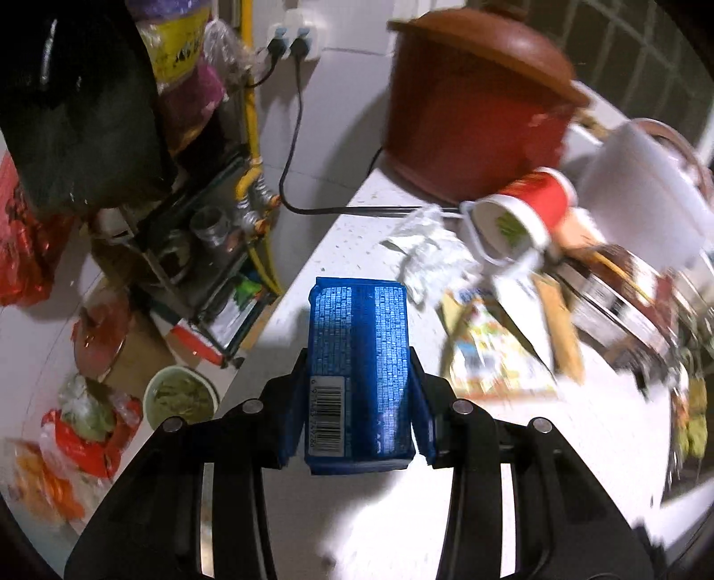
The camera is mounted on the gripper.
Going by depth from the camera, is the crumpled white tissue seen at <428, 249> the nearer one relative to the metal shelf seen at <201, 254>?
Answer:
yes
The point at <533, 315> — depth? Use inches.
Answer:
The point at <533, 315> sits about 6.5 inches away.
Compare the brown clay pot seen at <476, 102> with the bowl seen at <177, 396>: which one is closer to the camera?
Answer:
The brown clay pot is in front.
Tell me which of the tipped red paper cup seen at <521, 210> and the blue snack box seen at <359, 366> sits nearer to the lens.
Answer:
Going with the blue snack box.
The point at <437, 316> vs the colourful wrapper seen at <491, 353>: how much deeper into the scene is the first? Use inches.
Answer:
That's about 1.5 inches.
